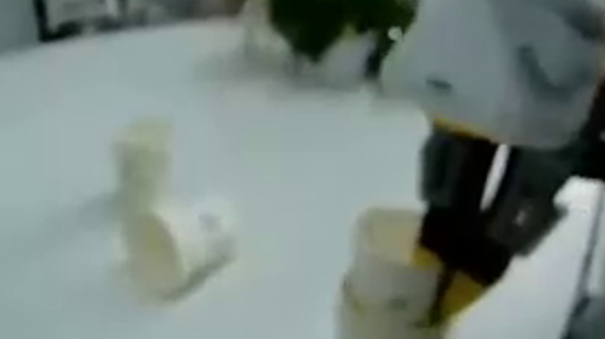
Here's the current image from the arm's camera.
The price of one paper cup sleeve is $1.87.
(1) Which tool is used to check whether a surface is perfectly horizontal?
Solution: A spirit level
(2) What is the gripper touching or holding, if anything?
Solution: The gripper's fingers appear to be at the rim of a pale cup on the right.
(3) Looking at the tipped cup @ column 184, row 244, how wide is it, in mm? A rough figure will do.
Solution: Approximately 86 millimetres.
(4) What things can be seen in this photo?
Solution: There are several pale cups, a white table, a robot gripper and some green leafy plants.
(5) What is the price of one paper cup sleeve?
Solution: $1.87
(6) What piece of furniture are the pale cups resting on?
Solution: The pale cups are on a white table.
